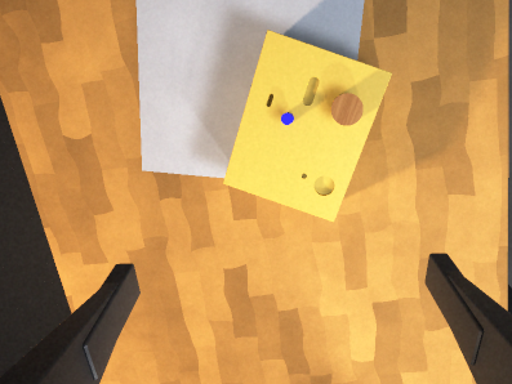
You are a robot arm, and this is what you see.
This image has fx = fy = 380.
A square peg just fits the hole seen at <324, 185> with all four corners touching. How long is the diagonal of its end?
2.0 centimeters.
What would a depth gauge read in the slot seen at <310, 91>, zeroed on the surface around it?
0.5 centimeters.
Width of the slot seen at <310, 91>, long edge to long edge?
0.9 centimeters.
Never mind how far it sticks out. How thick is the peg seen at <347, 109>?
2.8 centimeters.
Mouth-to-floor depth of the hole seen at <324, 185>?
0.5 centimeters.
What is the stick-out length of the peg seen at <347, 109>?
1.5 centimeters.
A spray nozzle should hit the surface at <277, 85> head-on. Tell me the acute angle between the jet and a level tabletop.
90°.
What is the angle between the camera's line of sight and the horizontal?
73°.
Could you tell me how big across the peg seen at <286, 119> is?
1.0 centimeters.
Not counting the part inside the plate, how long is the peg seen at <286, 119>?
1.4 centimeters.
